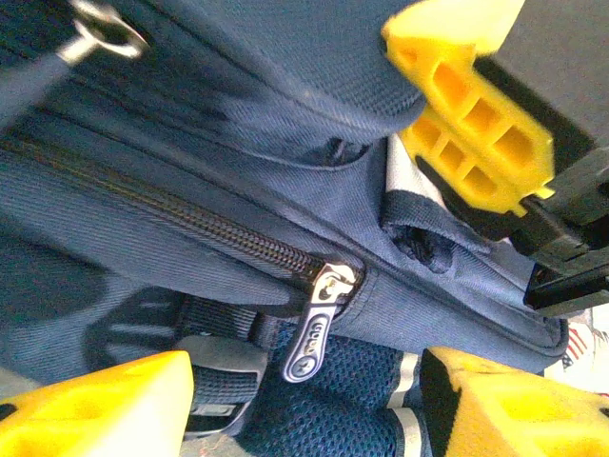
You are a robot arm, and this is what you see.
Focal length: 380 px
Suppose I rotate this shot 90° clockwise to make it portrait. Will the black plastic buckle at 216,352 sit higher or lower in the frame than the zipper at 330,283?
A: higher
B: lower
A
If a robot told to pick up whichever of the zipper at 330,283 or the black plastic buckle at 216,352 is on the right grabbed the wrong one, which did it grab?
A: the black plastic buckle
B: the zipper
A
